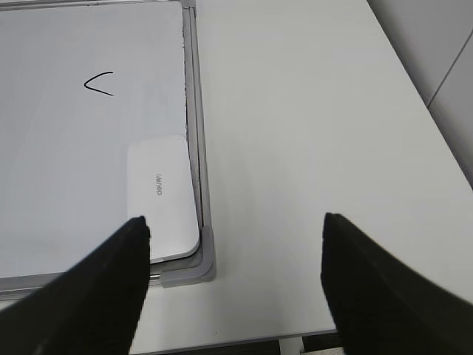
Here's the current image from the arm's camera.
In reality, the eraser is 0.061 meters wide.
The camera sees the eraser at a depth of 0.341 meters.
